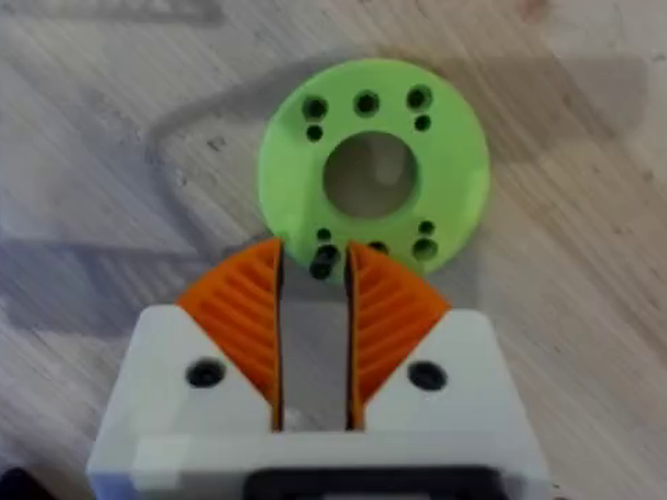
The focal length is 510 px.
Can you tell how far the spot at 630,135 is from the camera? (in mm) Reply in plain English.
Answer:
Roughly 207 mm.
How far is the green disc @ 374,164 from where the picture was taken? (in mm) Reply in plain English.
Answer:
I'd estimate 209 mm.
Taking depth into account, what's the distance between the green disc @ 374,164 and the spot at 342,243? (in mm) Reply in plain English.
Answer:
They're about 36 mm apart.
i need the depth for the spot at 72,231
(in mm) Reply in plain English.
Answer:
218 mm or so.
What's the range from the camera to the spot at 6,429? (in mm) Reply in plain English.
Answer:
Depth: 246 mm.
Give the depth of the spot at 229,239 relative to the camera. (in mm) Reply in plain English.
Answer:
I'd say 219 mm.
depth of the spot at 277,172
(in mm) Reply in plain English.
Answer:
It's roughly 193 mm from the lens.
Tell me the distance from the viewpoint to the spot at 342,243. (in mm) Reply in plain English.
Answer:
The spot at 342,243 sits about 200 mm away.
